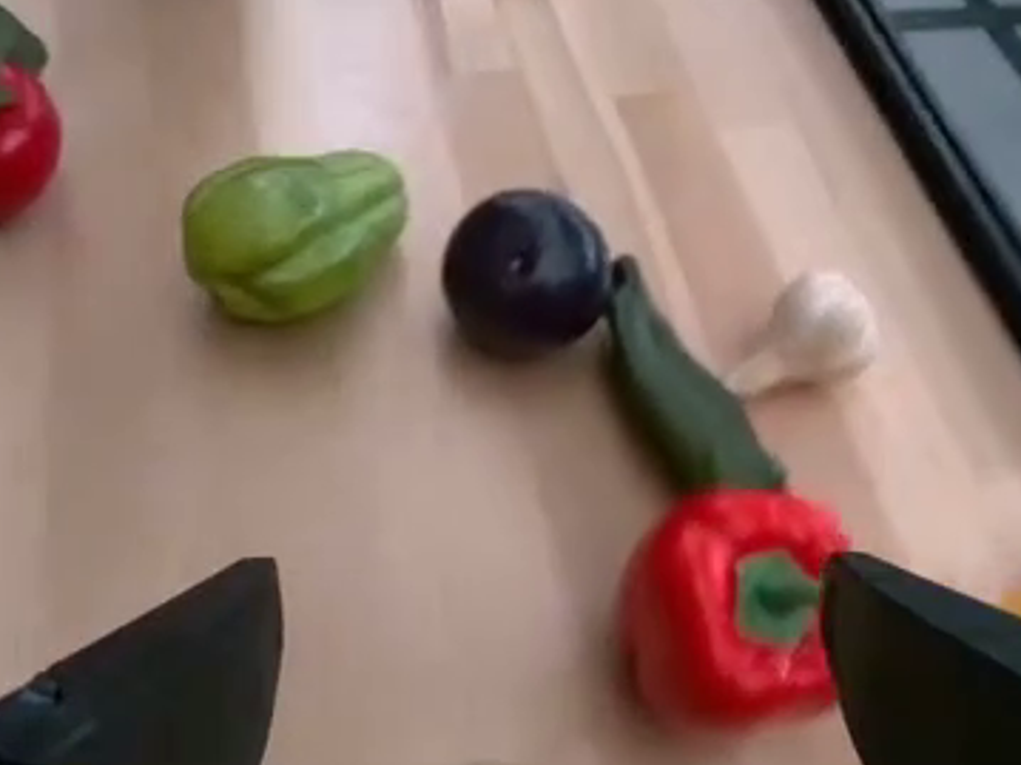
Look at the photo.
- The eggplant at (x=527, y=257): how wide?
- 6.7 cm.
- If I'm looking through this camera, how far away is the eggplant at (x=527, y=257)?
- 36.1 cm.
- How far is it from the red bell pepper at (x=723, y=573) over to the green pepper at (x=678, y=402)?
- 10.5 cm.
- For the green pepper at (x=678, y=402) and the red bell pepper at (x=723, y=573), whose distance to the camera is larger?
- The green pepper.
